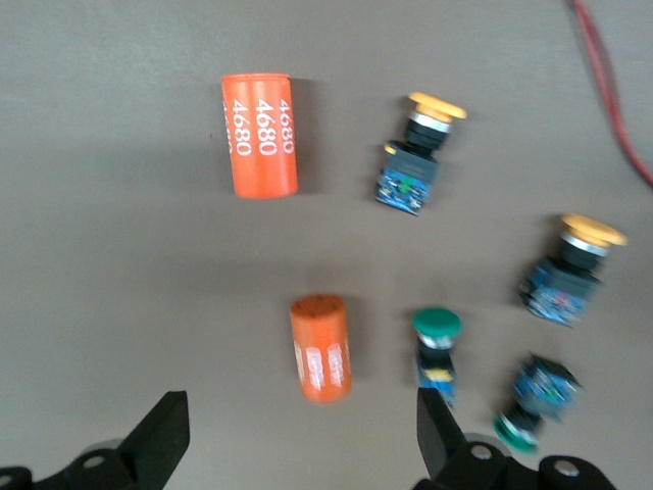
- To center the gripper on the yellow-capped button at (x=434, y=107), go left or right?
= right
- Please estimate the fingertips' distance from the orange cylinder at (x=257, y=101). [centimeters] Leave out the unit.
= 18.7
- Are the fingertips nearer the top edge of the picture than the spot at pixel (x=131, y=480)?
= yes
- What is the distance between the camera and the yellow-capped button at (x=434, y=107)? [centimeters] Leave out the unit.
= 25.4
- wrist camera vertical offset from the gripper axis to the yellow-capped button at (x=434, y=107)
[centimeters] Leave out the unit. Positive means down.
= -14.5
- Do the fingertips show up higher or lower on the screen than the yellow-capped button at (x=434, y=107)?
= lower
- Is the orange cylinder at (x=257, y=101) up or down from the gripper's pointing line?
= up
